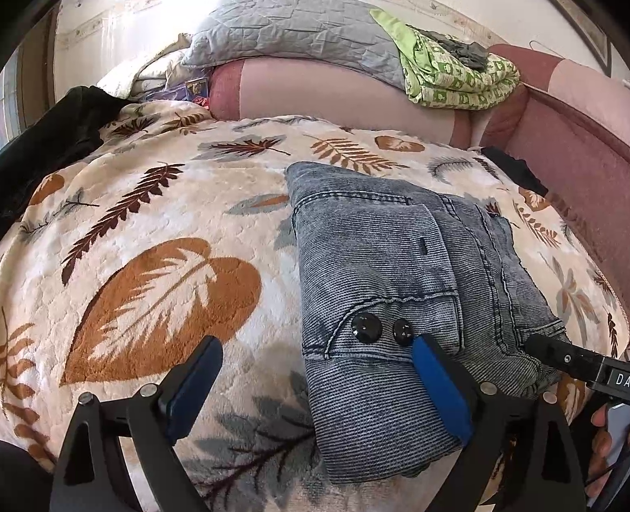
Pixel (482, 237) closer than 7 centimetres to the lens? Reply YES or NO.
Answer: NO
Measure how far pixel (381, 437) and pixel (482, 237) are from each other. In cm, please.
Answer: 17 centimetres
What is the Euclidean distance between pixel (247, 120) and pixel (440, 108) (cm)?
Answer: 53 centimetres
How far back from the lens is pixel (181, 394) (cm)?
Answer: 6 centimetres
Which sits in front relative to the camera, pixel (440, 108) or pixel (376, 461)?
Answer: pixel (376, 461)
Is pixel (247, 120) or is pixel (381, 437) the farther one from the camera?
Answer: pixel (247, 120)
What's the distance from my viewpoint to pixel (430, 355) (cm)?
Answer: 9 centimetres
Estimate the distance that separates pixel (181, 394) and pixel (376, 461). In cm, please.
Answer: 7 centimetres
